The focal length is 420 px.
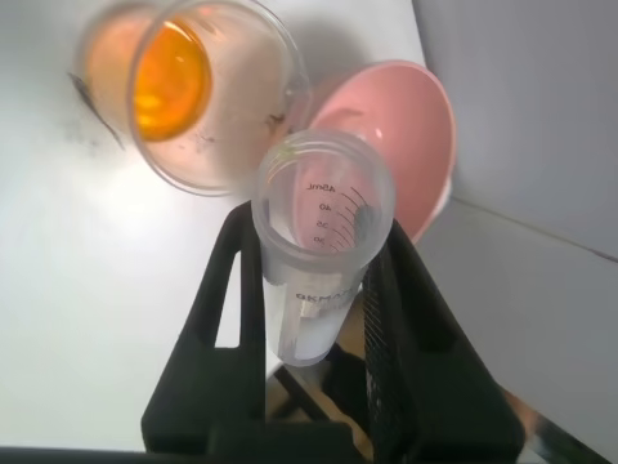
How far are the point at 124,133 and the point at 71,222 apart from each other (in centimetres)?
6.4

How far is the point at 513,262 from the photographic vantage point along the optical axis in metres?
0.490

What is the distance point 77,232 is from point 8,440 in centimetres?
16.0

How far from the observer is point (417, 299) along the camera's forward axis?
0.090 meters

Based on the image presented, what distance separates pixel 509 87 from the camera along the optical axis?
0.337 metres

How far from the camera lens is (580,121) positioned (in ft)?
1.025

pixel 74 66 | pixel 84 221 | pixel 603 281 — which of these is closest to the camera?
pixel 74 66

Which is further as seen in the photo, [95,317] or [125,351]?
[125,351]

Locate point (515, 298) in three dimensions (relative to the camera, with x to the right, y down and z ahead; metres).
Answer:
(0.253, 0.082, 0.534)

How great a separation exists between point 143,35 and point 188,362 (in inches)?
8.50

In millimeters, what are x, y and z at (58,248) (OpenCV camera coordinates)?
(-155, 10, 246)

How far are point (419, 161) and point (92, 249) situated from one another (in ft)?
0.823

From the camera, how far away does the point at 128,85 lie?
0.754 ft

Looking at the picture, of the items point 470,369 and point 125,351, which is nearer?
point 470,369

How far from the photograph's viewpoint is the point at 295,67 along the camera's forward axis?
0.299 meters

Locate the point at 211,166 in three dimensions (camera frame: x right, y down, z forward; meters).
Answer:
(-0.068, -0.045, 0.288)

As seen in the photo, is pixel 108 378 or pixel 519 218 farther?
pixel 519 218

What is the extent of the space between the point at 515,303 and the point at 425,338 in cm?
51.7

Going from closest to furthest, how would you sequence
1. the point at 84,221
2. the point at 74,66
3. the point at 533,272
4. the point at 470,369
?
the point at 470,369
the point at 74,66
the point at 84,221
the point at 533,272

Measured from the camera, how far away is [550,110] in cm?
32.4

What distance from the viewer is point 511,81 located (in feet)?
1.086

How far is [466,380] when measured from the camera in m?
0.073

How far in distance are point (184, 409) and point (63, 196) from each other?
217 millimetres
